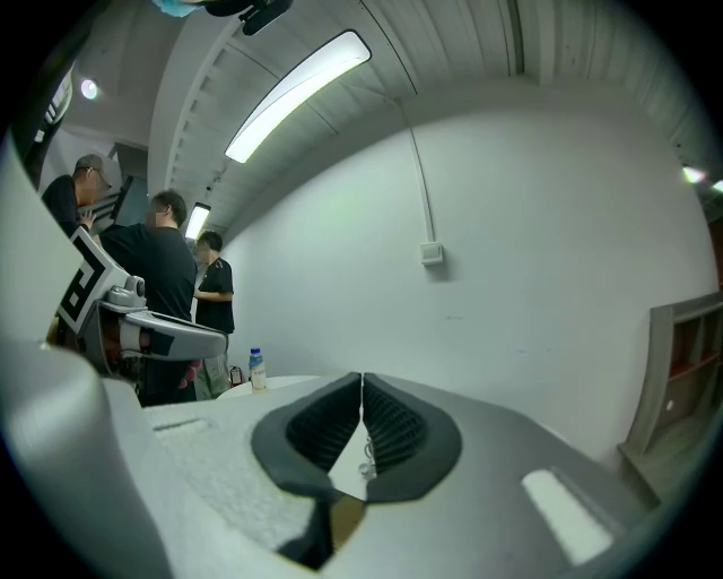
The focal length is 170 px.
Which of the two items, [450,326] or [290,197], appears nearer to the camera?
[450,326]

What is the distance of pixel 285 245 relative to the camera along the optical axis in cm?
138.7

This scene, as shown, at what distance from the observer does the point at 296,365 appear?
3.786 ft

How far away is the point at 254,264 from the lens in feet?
5.61

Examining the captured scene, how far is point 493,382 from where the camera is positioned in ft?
1.75

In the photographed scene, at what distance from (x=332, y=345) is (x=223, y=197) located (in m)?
2.57

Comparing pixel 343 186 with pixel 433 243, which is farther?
pixel 343 186

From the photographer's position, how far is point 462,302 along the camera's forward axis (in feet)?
2.11

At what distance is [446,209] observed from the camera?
71.0 cm

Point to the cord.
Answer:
[367, 458]

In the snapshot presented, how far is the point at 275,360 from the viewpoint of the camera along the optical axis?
131.8cm

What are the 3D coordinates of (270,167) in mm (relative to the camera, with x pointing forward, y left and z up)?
(1554, 1032, 1347)

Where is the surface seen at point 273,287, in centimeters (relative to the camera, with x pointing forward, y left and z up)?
(141.7, 78.5, -0.3)

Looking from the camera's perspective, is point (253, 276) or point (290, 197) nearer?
point (290, 197)

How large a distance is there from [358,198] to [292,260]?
2.318 ft

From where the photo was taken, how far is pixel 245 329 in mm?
1706

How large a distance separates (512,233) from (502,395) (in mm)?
660

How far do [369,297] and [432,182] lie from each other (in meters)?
0.68
